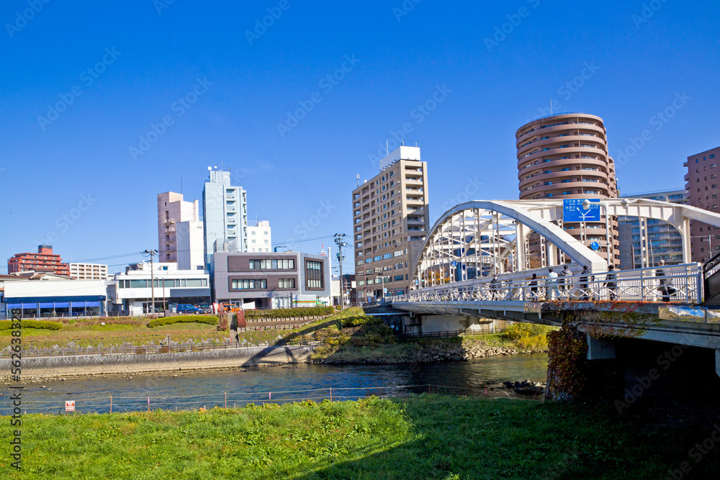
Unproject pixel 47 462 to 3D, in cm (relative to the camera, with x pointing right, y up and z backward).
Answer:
(-883, -629, -1405)

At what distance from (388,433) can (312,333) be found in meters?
35.7

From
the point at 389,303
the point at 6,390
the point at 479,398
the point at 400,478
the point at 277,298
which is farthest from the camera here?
the point at 277,298

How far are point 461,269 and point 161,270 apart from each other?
48124mm

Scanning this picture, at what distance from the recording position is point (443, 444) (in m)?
14.7

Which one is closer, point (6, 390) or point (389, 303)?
point (6, 390)

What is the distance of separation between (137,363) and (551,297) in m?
36.1

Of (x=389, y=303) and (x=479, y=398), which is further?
(x=389, y=303)

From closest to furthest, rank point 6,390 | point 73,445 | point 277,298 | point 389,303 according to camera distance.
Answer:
point 73,445 < point 6,390 < point 389,303 < point 277,298

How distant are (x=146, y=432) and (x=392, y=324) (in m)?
41.6

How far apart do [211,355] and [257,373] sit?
6.15 metres

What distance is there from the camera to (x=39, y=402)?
93.0 ft

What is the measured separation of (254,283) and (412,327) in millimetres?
27948

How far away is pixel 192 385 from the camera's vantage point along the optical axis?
116 feet

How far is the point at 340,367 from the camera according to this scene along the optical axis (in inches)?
1705

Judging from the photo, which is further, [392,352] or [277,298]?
[277,298]

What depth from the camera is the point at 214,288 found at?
2940 inches

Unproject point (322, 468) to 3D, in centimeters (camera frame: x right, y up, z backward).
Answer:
(-102, -615, -1338)

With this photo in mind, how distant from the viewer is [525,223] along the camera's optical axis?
96.0 feet

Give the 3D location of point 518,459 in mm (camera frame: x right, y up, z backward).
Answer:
(4265, -5926, -13398)

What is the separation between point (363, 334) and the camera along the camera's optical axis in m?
52.1

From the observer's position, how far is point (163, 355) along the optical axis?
144 ft

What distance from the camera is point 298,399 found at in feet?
91.0
